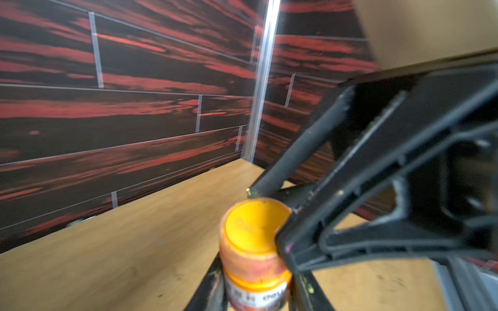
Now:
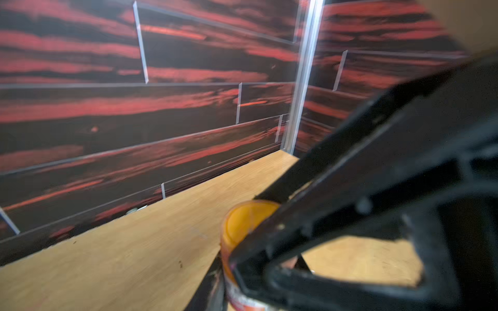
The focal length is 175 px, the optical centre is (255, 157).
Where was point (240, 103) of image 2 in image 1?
[200, 113]
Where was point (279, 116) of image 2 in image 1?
[239, 127]
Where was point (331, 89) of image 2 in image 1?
[284, 105]
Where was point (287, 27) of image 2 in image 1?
[244, 49]
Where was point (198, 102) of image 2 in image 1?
[157, 110]
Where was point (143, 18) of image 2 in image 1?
[100, 27]
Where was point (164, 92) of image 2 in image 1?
[119, 99]
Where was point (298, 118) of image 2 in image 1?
[256, 129]
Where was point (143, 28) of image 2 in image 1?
[99, 35]
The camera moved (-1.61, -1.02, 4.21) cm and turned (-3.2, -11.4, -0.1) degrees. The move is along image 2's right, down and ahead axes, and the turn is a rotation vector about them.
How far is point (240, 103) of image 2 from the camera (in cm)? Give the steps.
Match in image 1: (200, 113)
Lens distortion: small
With the camera's turn undone = (200, 113) rotated by (3.2, 11.4, 0.1) degrees = (236, 104)
Parallax in x = 236 − 240 = -4 px, too small to triangulate
Estimated depth ≈ 49.9 cm
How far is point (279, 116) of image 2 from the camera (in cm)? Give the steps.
Match in image 1: (239, 127)
Lens distortion: small
With the camera's turn undone = (239, 127) rotated by (3.2, 11.4, 0.1) degrees = (274, 117)
Parallax in x = 274 − 279 = -5 px, too small to triangulate
Estimated depth ≈ 66.3 cm
